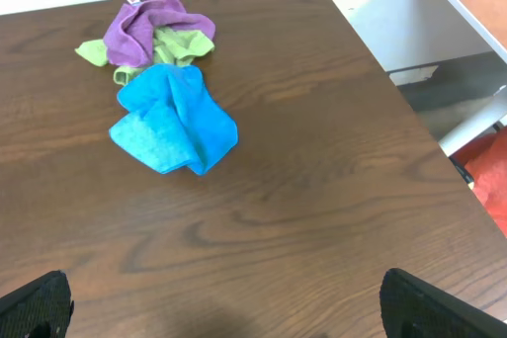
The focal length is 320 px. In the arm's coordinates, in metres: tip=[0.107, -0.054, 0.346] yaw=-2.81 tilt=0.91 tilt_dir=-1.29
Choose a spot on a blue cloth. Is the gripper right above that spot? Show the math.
Blue cloth: pixel (176, 129)
Where the gripper would land: (202, 332)
Error right in the picture ≈ -0.050 m
Error up in the picture ≈ 0.271 m
Picture right, in the arm's axes = (cos(yaw), sin(yaw)) = (cos(-2.81), sin(-2.81)) = (-0.946, -0.326)
Picture up, in the arm's axes = (-sin(yaw), cos(yaw)) = (0.326, -0.946)
Move = error right × picture right + error up × picture up = -0.050 × (-0.946, -0.326) + 0.271 × (0.326, -0.946) = (0.136, -0.240) m
Target = tip + move = (0.107, -0.054) + (0.136, -0.240) = (0.243, -0.294) m
Distance to move = √(0.136² + (-0.240)²) = 0.276 m
Lined up (within 0.02 m)? 0.276 ≥ 0.02, so no
